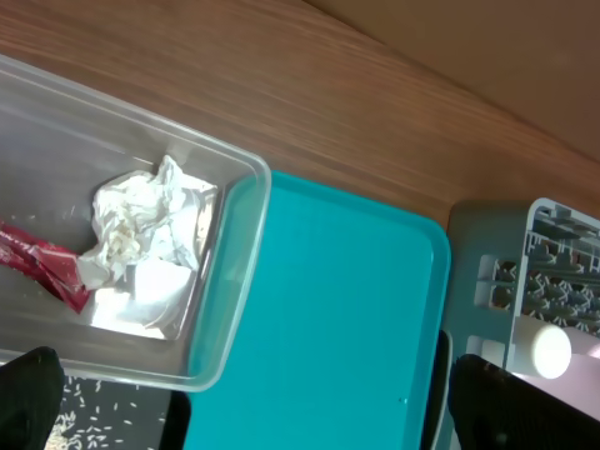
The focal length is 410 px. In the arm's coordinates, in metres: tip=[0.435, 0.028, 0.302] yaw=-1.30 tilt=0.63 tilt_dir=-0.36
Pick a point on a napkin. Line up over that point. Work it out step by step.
Napkin: pixel (150, 225)
Where the gripper would land: (128, 274)
Error right in the image ≈ 0.014 m
Error up in the image ≈ 0.043 m
Image right, in the arm's axes = (cos(yaw), sin(yaw)) = (cos(-1.30), sin(-1.30)) = (0.267, -0.964)
Image up, in the arm's axes = (-sin(yaw), cos(yaw)) = (0.964, 0.267)
Move = error right × image right + error up × image up = 0.014 × (0.267, -0.964) + 0.043 × (0.964, 0.267) = (0.045, -0.002) m
Target = tip + move = (0.435, 0.028) + (0.045, -0.002) = (0.480, 0.026) m
Distance to move = √(0.045² + (-0.002)²) = 0.045 m
Already lined up (within 0.02 m)? 0.045 ≥ 0.02, so no
